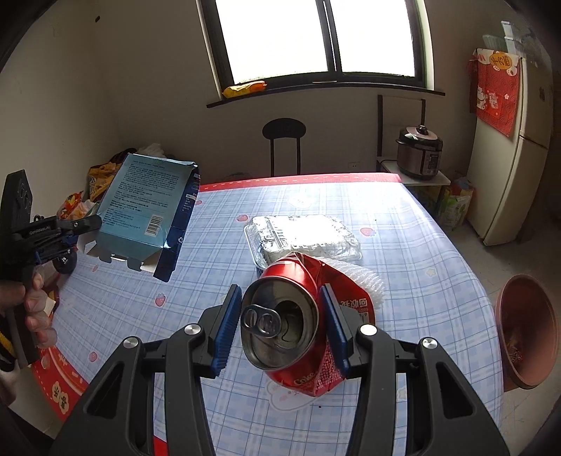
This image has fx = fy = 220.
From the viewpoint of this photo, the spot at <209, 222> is 49 centimetres away.
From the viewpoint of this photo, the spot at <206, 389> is 22 centimetres away.
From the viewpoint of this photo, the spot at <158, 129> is 117 centimetres away.
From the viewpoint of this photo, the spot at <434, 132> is 112 centimetres away.
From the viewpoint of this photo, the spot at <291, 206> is 49 centimetres away.
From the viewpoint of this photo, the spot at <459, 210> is 112 centimetres away.
